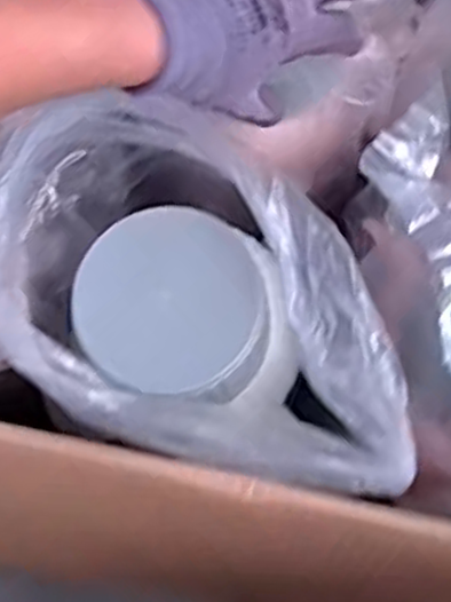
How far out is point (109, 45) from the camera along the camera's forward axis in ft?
1.248

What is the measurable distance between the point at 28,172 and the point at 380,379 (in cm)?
22.8

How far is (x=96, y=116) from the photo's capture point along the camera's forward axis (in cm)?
50.4

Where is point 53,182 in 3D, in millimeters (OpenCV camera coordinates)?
(-104, -72, 526)

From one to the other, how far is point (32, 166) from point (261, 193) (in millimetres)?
142

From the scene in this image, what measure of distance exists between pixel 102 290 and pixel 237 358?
0.265 ft

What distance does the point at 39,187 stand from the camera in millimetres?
501

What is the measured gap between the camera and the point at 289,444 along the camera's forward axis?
450 mm

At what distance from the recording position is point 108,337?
0.463 m

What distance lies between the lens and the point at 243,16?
429 mm

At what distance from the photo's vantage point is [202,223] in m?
0.467

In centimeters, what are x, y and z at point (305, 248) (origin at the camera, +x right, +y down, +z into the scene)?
(4.0, -2.7, 43.6)

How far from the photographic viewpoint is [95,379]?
445mm

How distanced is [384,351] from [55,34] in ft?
0.691

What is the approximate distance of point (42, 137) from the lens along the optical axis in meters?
0.492

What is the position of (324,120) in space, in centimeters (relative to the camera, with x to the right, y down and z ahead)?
(6.2, -11.4, 54.0)

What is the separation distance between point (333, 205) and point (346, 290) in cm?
19.1

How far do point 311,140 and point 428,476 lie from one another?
0.218m
